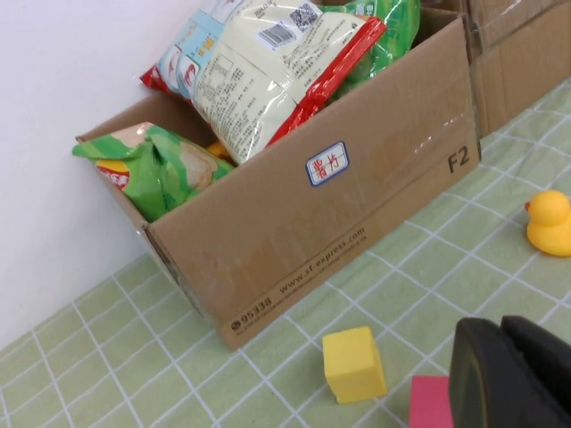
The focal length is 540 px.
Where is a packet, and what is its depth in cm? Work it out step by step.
Location: (159, 169)
Edges: (123, 191), (174, 134)
Apparent span = √((174 - 123)² + (191 - 134)²) = 76 px
Actual span ≈ 6.0 cm
Distance = focal length · actual span / apparent span = 540 · 6.0 / 76 = 42.6 cm
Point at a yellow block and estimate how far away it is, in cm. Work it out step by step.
Location: (351, 357)
Edges: (345, 331), (359, 401)
Apparent span = √((359 - 345)² + (401 - 331)²) = 71 px
Actual span ≈ 4.9 cm
Distance = focal length · actual span / apparent span = 540 · 4.9 / 71 = 37.3 cm
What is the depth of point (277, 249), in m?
0.425
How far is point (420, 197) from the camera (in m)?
0.502
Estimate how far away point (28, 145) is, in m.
0.508
